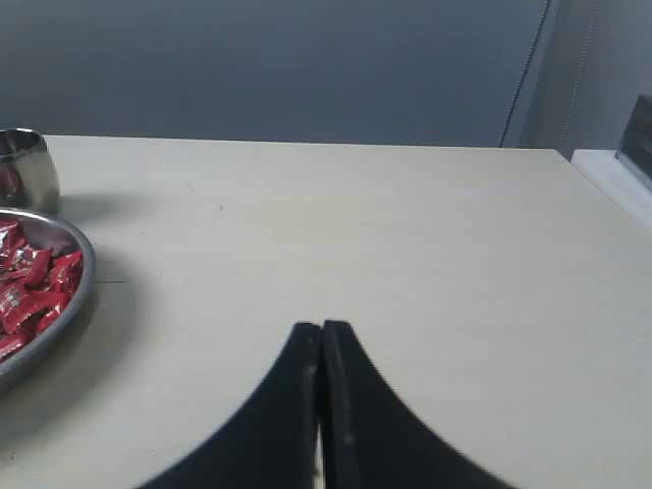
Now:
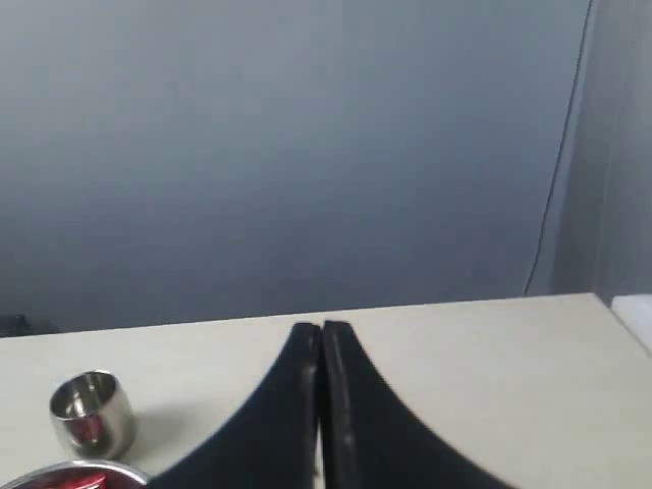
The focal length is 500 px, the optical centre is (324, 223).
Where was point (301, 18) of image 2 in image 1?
out of view
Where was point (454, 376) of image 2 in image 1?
[409, 193]
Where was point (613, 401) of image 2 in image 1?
[565, 220]
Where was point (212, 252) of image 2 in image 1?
[163, 95]
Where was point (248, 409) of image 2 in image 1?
on the gripper
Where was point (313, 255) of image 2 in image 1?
[272, 113]
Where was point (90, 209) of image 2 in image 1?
[28, 24]
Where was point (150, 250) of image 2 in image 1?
[93, 83]
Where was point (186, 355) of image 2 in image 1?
[125, 158]
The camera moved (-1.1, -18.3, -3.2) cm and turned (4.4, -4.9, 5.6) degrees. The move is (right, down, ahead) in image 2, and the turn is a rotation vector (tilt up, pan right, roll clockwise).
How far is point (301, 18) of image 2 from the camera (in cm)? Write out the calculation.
Match in image 1: out of view, so can't triangulate
Depth by eye ~ 77.8 cm
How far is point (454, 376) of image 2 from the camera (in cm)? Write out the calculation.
Match in image 1: (409, 193)
Lens distortion: small
Corrected for the turn = (409, 193) rotated by (-4.4, 4.9, -5.6) degrees = (452, 221)
Disparity in y = 221 - 376 = -155 px
Pixels from centre = 221 - 223 = -2 px
Depth = (focal length * move down - pixels from centre * move ahead) / disparity = (500 * (-18.3) - (-2) * (-3.2)) / (-155) = (-9150 - 6.4) / (-155) = -9156.4 / (-155) = 59.1 cm
